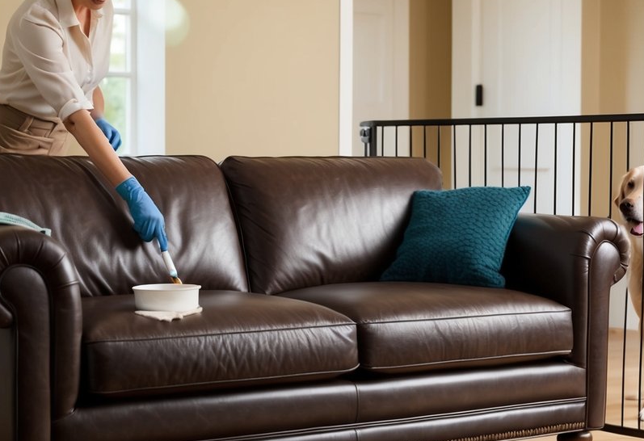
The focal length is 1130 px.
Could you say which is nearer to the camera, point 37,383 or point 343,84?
point 37,383

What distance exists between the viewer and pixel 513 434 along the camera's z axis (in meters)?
3.06

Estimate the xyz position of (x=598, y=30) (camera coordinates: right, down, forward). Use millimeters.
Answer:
(1466, -1010, 6028)

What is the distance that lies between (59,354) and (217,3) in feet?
8.66

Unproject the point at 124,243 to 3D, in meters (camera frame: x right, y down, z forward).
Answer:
(-0.52, 0.06, 2.99)

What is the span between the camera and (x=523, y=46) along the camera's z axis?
6182 mm

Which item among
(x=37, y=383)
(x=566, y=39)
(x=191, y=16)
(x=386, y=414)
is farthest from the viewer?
(x=566, y=39)

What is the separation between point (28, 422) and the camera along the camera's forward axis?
2337 millimetres

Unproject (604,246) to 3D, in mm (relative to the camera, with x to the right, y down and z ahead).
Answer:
(789, 74, 3178)

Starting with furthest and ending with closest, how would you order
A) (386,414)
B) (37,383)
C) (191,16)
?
1. (191,16)
2. (386,414)
3. (37,383)

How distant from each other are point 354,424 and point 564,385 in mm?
691

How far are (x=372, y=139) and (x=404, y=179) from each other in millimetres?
550

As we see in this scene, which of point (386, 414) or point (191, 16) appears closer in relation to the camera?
point (386, 414)

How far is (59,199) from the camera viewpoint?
2951 millimetres

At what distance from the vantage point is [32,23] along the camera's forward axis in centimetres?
311

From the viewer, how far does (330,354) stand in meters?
2.72

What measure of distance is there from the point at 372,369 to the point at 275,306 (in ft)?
0.96

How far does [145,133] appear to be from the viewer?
4642 mm

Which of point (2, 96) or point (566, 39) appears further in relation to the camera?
point (566, 39)

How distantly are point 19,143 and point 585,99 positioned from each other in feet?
11.4

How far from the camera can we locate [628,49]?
234 inches

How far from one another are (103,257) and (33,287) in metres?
0.62

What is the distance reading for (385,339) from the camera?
2801 millimetres
